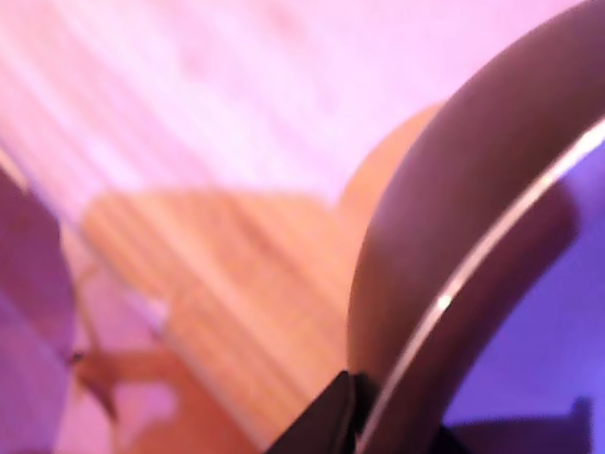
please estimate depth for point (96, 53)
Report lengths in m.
0.284 m
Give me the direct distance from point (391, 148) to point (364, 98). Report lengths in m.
0.024 m
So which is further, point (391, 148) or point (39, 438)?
point (39, 438)
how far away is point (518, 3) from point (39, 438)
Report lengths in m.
0.317 m
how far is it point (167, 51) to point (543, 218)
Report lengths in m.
0.235 m
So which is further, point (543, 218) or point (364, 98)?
point (364, 98)
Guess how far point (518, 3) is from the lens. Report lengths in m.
0.299 m
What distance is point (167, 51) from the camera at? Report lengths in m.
0.284 m
